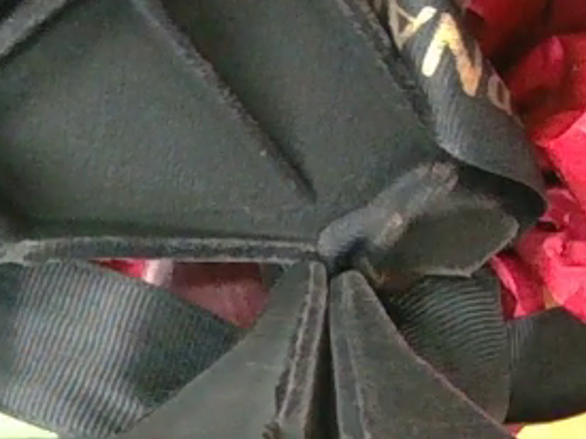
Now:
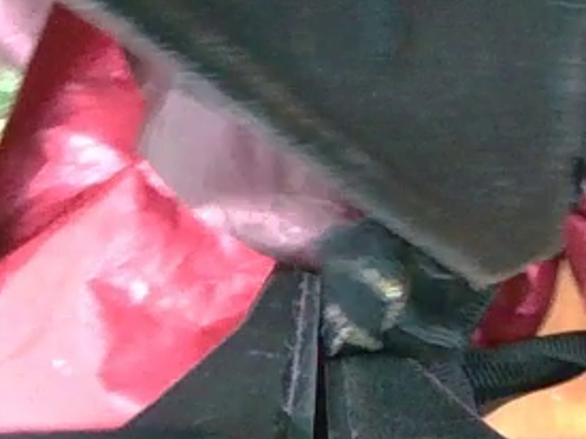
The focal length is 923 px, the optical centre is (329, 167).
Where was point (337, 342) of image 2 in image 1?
on the gripper
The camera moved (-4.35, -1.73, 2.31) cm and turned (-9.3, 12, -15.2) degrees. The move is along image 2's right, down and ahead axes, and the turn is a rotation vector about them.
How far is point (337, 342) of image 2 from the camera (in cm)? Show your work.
Match in image 1: it moves with the camera, so can't triangulate
Depth: about 10.8 cm
